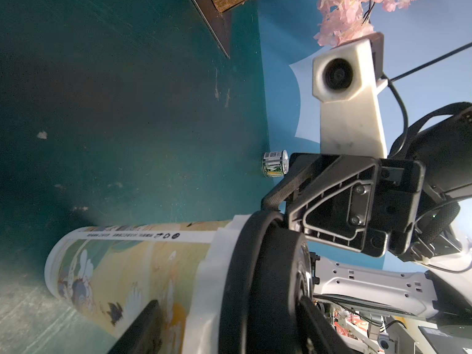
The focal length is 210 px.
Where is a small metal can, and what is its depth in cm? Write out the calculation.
Position in the image: (276, 160)
Endpoints: (274, 151), (276, 176)
Span in pixels = sqrt((276 - 274)^2 + (176 - 151)^2) = 25 px
Actual span ≈ 6.3 cm
Distance = focal length * actual span / span in pixels = 210 * 6.3 / 25 = 52.9 cm
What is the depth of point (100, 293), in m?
0.12
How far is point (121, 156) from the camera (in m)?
0.21
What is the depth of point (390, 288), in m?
0.37
